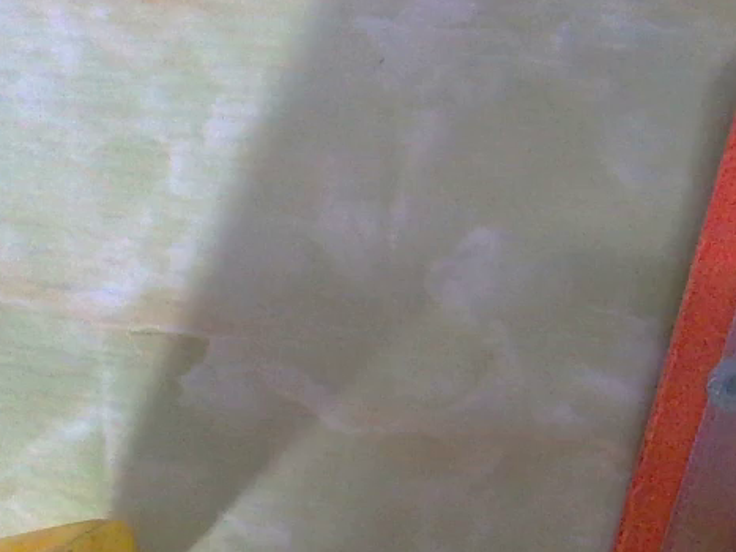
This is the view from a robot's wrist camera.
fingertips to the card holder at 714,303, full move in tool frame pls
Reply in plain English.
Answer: You'd move 4.3 cm to the right, 2.8 cm up and 1.7 cm forward.
